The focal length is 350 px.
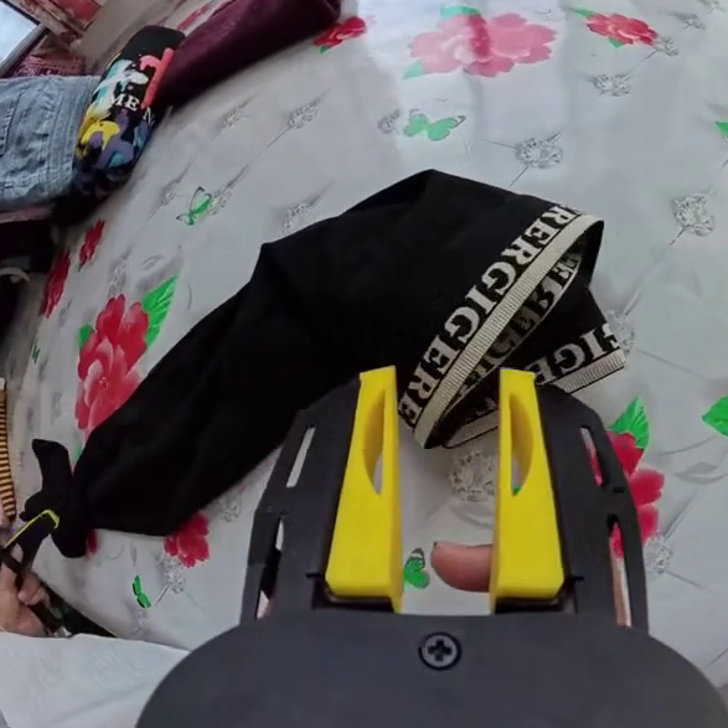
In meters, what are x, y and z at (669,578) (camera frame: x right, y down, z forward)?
(0.189, 0.138, 0.137)

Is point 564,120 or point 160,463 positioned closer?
point 564,120

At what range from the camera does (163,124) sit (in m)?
0.475

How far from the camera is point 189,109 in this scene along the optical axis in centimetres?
44.7

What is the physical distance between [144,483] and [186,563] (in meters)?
0.087

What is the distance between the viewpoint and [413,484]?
216 mm

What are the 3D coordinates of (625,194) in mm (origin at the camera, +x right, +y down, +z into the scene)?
(185, -129, 190)

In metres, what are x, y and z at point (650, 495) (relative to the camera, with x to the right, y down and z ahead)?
(0.173, 0.081, 0.156)

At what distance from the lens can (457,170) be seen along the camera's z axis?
0.245 metres

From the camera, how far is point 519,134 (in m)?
0.229

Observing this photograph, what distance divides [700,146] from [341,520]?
14.44 inches

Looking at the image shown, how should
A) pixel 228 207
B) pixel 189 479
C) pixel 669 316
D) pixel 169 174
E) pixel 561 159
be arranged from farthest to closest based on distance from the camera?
pixel 169 174 → pixel 228 207 → pixel 189 479 → pixel 561 159 → pixel 669 316

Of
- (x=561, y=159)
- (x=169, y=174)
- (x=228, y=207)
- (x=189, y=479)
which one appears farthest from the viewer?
(x=169, y=174)

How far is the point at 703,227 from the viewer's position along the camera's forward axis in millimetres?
162

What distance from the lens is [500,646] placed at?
39 millimetres

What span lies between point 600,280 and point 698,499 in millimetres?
160

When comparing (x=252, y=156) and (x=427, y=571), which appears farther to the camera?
(x=252, y=156)

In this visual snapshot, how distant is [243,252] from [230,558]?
10.69 inches

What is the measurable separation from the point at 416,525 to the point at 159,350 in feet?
0.999

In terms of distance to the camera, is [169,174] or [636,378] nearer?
[636,378]

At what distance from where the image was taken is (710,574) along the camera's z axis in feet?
0.406

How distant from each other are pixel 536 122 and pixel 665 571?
351 mm

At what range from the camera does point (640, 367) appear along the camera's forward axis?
17.2 cm
